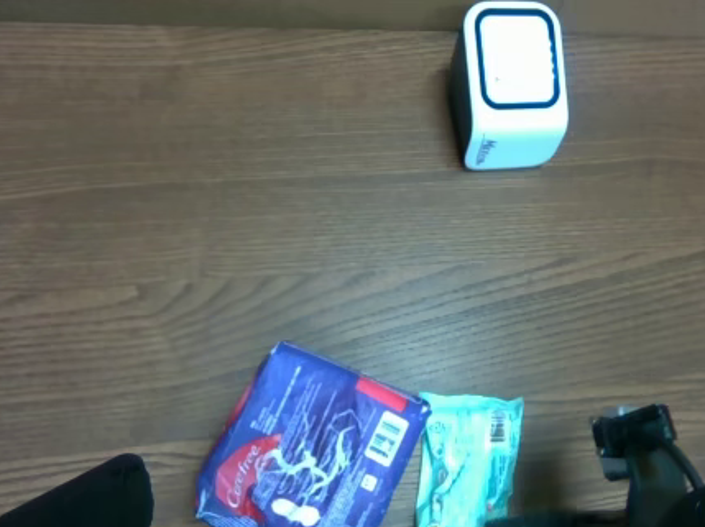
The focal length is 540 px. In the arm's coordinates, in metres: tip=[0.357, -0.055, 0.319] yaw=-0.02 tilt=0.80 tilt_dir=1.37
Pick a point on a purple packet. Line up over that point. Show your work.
Purple packet: pixel (308, 460)
Spot straight below the gripper: (340, 479)
Error right in the picture: about -0.021 m
Error up in the picture: about 0.011 m
Picture right, in the arm's axes = (cos(yaw), sin(yaw)) = (cos(-0.02), sin(-0.02)) = (1.000, -0.020)
Picture up, in the arm's axes = (-sin(yaw), cos(yaw)) = (0.020, 1.000)
Move = error right * picture right + error up * picture up = -0.021 * (1.000, -0.020) + 0.011 * (0.020, 1.000) = (-0.021, 0.011) m
Goal = tip + move = (0.357, -0.055) + (-0.021, 0.011) = (0.336, -0.044) m
Length of the move = sqrt((-0.021)^2 + 0.011^2) = 0.024 m
Lined up before moving (within 0.02 m)? 0.024 >= 0.02, so no
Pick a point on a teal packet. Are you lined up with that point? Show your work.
Teal packet: pixel (472, 435)
Spot straight below the gripper: (340, 479)
Error right in the picture: about 0.098 m
Error up in the picture: about 0.032 m
Picture right, in the arm's axes = (cos(yaw), sin(yaw)) = (cos(-0.02), sin(-0.02)) = (1.000, -0.020)
Picture up, in the arm's axes = (-sin(yaw), cos(yaw)) = (0.020, 1.000)
Move = error right * picture right + error up * picture up = 0.098 * (1.000, -0.020) + 0.032 * (0.020, 1.000) = (0.099, 0.030) m
Goal = tip + move = (0.357, -0.055) + (0.099, 0.030) = (0.456, -0.025) m
Length of the move = sqrt(0.099^2 + 0.030^2) = 0.103 m
Lined up (within 0.02 m)? 0.103 >= 0.02, so no
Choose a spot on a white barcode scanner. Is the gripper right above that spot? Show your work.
White barcode scanner: pixel (508, 99)
Spot straight below the gripper: (340, 479)
Error right in the picture: about 0.122 m
Error up in the picture: about 0.305 m
Picture right, in the arm's axes = (cos(yaw), sin(yaw)) = (cos(-0.02), sin(-0.02)) = (1.000, -0.020)
Picture up, in the arm's axes = (-sin(yaw), cos(yaw)) = (0.020, 1.000)
Move = error right * picture right + error up * picture up = 0.122 * (1.000, -0.020) + 0.305 * (0.020, 1.000) = (0.128, 0.303) m
Goal = tip + move = (0.357, -0.055) + (0.128, 0.303) = (0.485, 0.248) m
Length of the move = sqrt(0.128^2 + 0.303^2) = 0.329 m
Lined up (within 0.02 m)? 0.329 >= 0.02, so no
